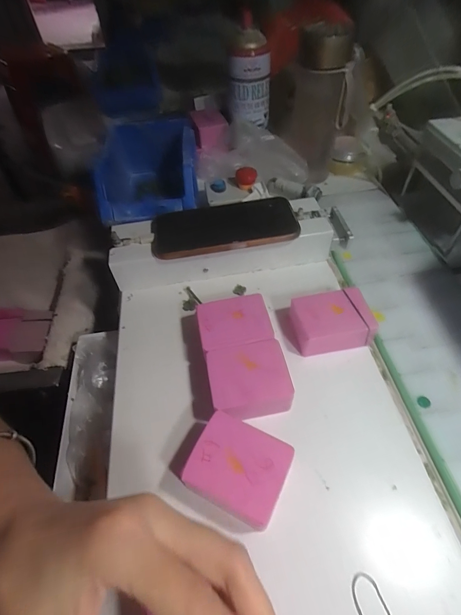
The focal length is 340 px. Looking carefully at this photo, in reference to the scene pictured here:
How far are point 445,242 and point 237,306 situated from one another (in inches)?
10.94

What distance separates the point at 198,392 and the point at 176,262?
14.6cm

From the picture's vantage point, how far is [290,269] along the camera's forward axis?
414 millimetres

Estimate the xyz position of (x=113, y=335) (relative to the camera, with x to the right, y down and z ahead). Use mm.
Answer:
(-140, 34, 411)

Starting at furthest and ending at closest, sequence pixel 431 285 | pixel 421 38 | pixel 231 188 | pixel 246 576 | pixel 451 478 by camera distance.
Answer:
pixel 421 38 → pixel 231 188 → pixel 431 285 → pixel 451 478 → pixel 246 576

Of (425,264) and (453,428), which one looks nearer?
(453,428)

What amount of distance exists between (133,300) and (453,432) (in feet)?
1.110

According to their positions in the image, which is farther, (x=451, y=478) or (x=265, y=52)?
(x=265, y=52)

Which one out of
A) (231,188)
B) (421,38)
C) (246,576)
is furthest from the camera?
(421,38)

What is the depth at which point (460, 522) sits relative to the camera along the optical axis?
24.6 centimetres

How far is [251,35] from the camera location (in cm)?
45.4

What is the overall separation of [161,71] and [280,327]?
0.737m

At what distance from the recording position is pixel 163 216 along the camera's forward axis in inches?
16.00

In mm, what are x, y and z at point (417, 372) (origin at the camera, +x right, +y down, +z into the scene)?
(173, 60, 312)

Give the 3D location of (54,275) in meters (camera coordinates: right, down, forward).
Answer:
(-0.299, -0.054, 0.581)

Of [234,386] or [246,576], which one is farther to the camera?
[234,386]

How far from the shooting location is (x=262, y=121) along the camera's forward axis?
53.3 cm

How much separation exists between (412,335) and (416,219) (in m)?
0.194

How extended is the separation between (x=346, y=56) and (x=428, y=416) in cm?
43.1

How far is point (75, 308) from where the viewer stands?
0.478 metres

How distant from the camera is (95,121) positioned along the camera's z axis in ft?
2.477

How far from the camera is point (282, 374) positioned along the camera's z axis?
0.286m

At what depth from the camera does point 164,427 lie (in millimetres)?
301
